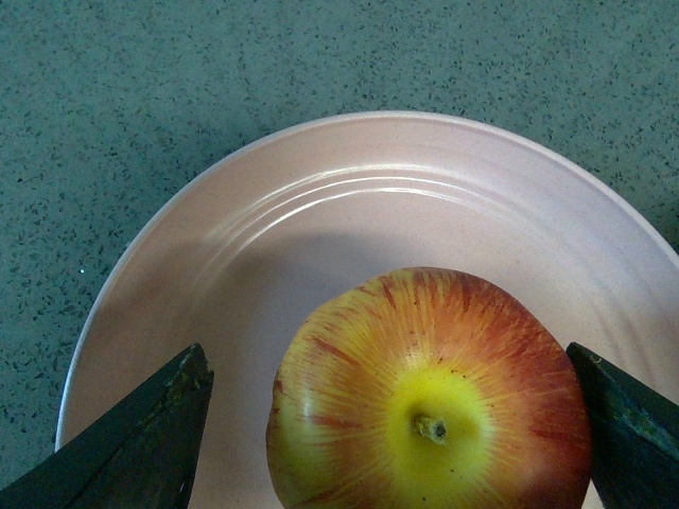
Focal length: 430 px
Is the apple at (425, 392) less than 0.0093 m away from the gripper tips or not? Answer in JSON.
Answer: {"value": false}
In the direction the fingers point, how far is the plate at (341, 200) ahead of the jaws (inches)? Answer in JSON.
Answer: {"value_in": 2.9}
